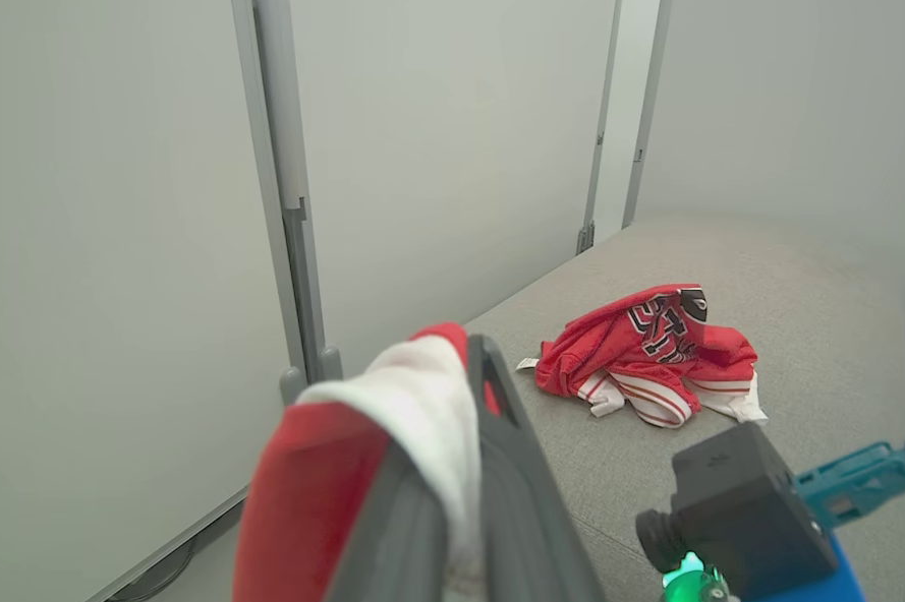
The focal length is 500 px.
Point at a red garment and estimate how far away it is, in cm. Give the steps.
Location: (643, 339)
Edges: (564, 331), (756, 357)
Size in pixels = √((756 − 564)² + (357 − 331)²) = 194 px
Physical size ≈ 20.1 cm
Depth = focal length × physical size / size in pixels = 500 × 20.1 / 194 = 51.8 cm
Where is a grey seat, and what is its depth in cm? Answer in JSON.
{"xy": [797, 290], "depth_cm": 79.2}
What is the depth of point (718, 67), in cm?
126.5
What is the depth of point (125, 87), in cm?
49.5
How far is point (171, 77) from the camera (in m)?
0.529
